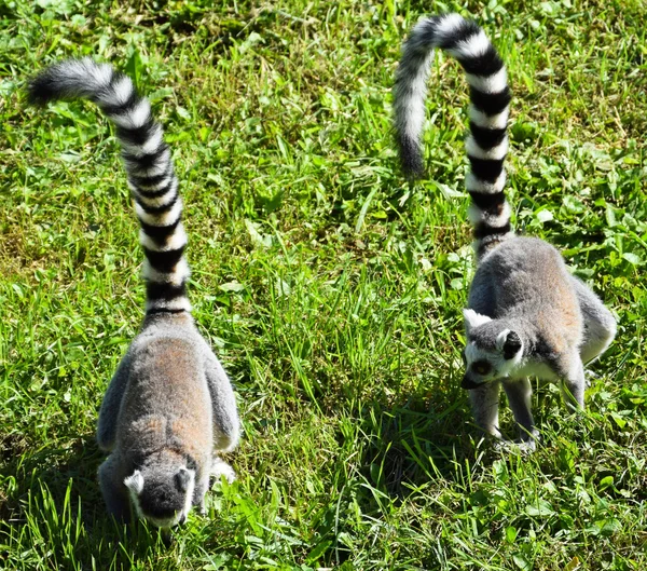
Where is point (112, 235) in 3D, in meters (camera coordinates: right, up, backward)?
(-1.25, 0.29, -11.59)

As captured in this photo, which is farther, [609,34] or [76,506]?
[609,34]

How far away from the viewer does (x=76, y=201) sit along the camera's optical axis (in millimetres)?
12062

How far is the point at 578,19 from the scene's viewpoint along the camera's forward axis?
14094mm

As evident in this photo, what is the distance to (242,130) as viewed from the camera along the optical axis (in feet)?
42.3

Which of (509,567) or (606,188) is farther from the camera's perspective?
(606,188)

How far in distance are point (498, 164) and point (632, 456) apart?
1.65 m

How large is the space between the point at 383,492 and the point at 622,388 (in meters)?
1.46

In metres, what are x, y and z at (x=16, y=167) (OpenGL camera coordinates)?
(-1.96, 0.75, -12.43)

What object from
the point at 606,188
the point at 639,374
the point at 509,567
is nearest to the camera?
the point at 509,567

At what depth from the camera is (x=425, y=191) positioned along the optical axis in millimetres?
12016

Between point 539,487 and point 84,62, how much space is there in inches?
111

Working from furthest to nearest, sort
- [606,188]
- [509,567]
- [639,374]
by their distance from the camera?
[606,188], [639,374], [509,567]

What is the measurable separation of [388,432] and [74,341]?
6.15 feet

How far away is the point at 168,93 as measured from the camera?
13094mm

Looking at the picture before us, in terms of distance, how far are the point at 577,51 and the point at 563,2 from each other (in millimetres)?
731

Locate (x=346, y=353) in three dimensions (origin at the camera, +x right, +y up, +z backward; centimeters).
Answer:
(12, -35, -1003)

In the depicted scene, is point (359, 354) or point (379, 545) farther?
point (359, 354)

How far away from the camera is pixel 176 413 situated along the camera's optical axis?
8508mm

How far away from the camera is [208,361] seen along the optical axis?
9.25 meters

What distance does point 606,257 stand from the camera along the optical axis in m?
11.0

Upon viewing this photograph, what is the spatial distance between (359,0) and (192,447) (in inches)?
254

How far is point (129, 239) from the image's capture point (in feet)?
37.9
